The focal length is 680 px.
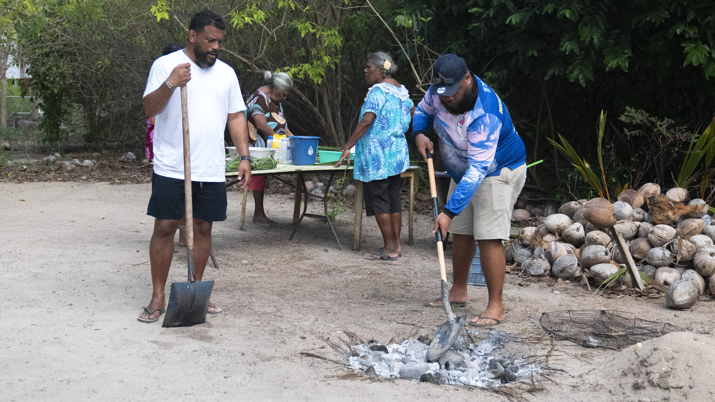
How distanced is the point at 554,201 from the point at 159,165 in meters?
5.88

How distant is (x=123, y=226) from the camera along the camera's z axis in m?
6.90

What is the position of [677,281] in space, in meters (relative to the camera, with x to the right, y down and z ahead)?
(2.19, 0.56, 4.68)

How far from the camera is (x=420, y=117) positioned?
432cm

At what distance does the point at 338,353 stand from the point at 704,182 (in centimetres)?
400

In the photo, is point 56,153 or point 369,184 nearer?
point 369,184

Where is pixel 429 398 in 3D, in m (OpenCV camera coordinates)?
(0.32, 0.88, 3.00)

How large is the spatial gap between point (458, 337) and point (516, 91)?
5.74m

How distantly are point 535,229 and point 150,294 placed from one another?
331 centimetres

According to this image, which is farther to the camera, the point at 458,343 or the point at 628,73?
the point at 628,73

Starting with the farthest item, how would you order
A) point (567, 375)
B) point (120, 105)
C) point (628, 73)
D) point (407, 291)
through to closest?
1. point (120, 105)
2. point (628, 73)
3. point (407, 291)
4. point (567, 375)

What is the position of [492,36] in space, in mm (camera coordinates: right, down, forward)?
(1523, -1863, 7674)

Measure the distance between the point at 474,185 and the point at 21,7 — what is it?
31.8 feet

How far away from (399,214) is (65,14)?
8615mm

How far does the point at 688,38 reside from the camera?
249 inches

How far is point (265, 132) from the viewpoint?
22.4ft

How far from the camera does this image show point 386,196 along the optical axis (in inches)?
233

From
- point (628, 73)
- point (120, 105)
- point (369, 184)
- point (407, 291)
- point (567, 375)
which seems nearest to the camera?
point (567, 375)

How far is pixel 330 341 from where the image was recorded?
3732mm

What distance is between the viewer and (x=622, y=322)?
4.27 metres

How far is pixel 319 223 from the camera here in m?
7.56

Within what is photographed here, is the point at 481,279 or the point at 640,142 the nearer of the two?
the point at 481,279

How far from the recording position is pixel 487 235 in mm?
3969
